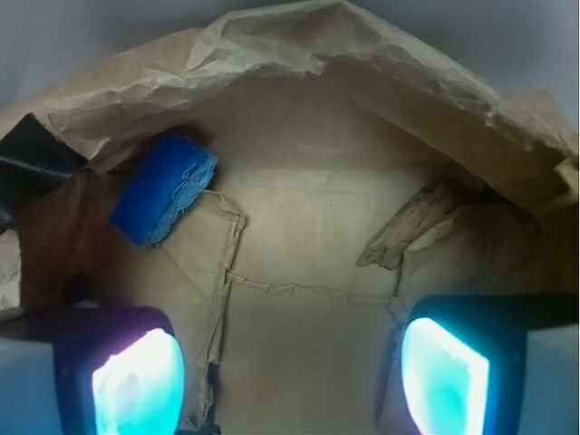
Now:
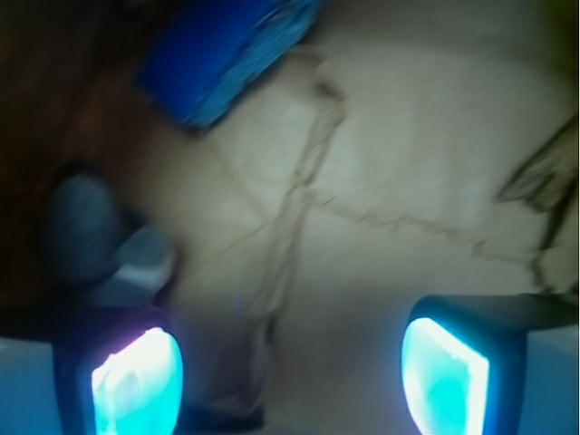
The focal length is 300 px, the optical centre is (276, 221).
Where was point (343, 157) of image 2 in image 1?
[251, 249]
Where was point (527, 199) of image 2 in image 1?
[378, 263]
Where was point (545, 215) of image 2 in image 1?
[393, 271]
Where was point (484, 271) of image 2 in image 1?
[356, 316]
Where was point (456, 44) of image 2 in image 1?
[316, 164]
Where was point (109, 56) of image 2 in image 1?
[89, 200]
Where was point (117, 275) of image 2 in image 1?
hidden
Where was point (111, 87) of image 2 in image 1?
[93, 218]
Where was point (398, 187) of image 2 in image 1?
[289, 265]
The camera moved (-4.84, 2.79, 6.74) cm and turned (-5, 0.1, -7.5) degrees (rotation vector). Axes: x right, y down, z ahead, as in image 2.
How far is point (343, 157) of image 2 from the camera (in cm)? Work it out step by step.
Same point in image 1: (251, 249)
Lens distortion: small
With the camera's turn undone = (251, 249) rotated by (5, -0.1, 7.5) degrees = (249, 219)
Parallax in x = 249 - 343 = -94 px
Pixels from centre = 249 - 276 = -27 px
Depth = (focal length * move right - pixels from centre * move ahead) / parallax = (300 * (-4.84) - (-27) * 6.74) / (-94) = (-1452 - (-181.98)) / (-94) = -1270.02 / (-94) = 13.5 cm
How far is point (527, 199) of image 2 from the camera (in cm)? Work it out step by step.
Same point in image 1: (378, 263)
Lens distortion: too large to triangulate
Estimated depth ~ 12.3 cm
